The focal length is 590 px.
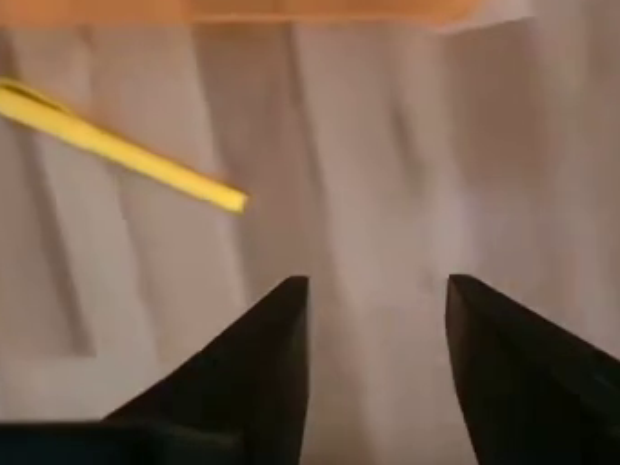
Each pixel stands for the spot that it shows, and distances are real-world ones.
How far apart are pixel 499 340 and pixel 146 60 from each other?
0.692 ft

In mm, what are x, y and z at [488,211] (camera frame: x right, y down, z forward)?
(68, -8, 223)

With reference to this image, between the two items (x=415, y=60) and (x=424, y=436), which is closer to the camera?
(x=415, y=60)

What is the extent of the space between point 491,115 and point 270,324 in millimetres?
159

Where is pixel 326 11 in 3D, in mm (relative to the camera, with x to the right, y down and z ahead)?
(6, -85, 222)

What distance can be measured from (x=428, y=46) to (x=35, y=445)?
0.672ft

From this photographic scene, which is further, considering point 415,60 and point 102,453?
point 415,60

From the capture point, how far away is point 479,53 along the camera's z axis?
0.21 meters

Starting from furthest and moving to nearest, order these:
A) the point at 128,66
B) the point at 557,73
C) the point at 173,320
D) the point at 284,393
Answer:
the point at 173,320 → the point at 128,66 → the point at 557,73 → the point at 284,393

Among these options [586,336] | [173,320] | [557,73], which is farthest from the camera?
[173,320]

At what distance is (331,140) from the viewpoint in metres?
0.23

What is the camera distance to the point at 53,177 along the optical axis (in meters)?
0.28

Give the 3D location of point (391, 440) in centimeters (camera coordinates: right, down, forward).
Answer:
(3.6, 9.0, 26.0)

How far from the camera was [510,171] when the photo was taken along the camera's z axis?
0.712 ft

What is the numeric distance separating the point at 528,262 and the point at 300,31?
0.12 meters

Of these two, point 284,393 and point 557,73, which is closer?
point 284,393

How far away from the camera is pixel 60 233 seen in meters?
0.28

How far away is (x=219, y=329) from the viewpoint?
10.67 inches

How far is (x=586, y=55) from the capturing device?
0.20 meters

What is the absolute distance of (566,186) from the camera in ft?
0.70

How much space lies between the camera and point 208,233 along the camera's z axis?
260mm

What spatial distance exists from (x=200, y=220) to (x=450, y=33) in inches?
5.07

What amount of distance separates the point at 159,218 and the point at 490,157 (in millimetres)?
144
